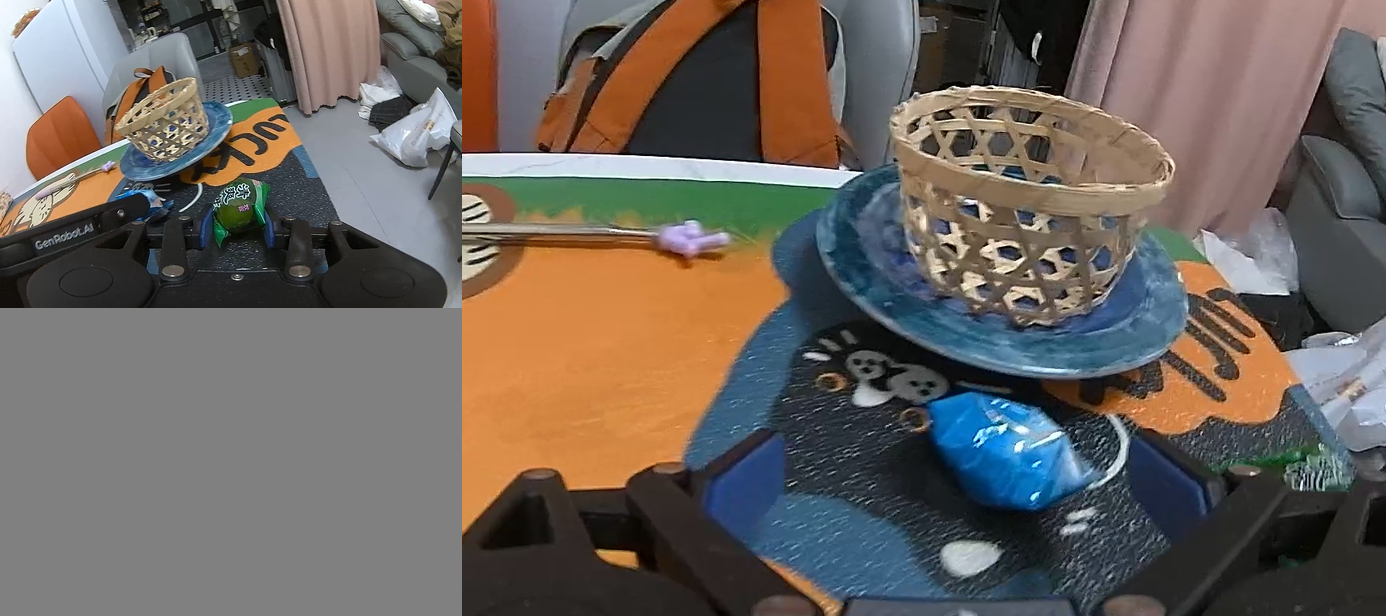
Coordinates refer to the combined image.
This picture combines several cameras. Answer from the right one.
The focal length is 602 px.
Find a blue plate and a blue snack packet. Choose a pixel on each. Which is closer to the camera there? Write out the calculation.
Blue plate: pixel (1045, 344), depth ≈ 20.5 cm
Blue snack packet: pixel (1002, 463), depth ≈ 16.5 cm
Comparison: 16.5 < 20.5
Closer to the camera: blue snack packet
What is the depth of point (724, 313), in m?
0.23
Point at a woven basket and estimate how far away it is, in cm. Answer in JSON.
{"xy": [1029, 207], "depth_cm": 18.8}
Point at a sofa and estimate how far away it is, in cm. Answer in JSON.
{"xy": [1359, 192], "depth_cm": 143.7}
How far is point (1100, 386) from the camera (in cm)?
23.9
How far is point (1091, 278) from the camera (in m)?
0.22
